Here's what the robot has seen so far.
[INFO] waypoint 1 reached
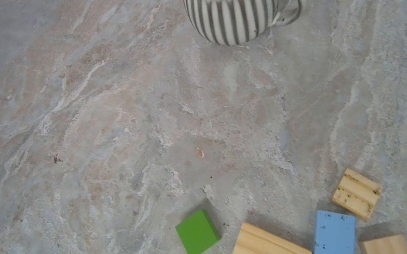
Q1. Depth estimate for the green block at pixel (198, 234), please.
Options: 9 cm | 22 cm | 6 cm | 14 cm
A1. 22 cm

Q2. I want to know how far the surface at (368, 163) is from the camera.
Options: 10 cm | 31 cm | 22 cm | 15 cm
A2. 22 cm

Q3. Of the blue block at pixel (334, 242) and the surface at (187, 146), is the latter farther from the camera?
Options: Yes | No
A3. Yes

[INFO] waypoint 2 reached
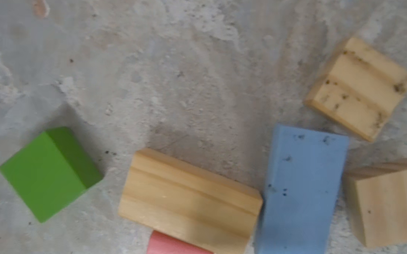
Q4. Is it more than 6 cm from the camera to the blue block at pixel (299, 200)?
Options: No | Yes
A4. Yes

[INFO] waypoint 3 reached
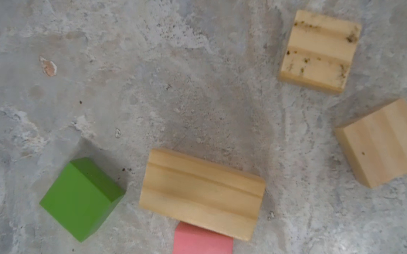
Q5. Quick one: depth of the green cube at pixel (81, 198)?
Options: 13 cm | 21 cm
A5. 13 cm

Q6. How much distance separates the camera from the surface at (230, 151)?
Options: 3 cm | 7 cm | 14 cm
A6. 14 cm

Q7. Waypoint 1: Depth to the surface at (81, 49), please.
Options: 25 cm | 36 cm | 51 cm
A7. 36 cm

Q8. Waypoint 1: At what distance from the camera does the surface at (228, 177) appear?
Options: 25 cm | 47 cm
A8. 25 cm

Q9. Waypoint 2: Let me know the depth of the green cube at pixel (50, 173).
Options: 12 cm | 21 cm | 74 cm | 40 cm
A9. 12 cm

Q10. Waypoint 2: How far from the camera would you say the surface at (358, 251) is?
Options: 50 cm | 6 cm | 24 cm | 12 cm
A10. 12 cm

